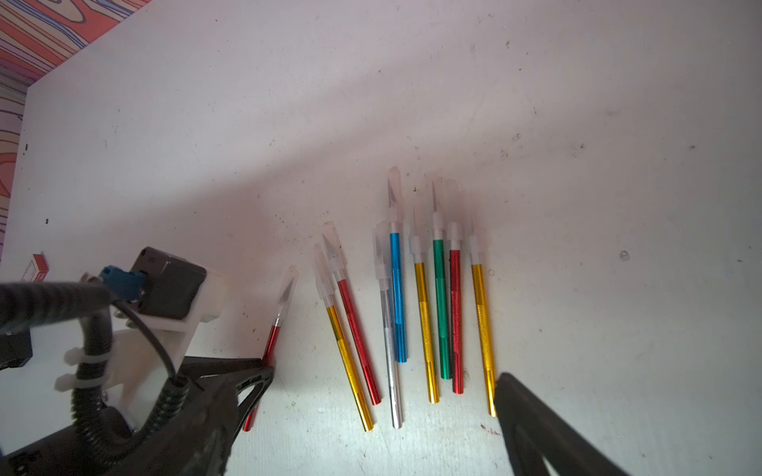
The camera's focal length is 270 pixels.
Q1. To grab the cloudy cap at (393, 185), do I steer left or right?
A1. Right

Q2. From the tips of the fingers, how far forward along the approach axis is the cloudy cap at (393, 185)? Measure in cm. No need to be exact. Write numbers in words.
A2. Sixteen centimetres

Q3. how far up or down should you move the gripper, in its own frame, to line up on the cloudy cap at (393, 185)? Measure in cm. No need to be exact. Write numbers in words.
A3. Up by two centimetres

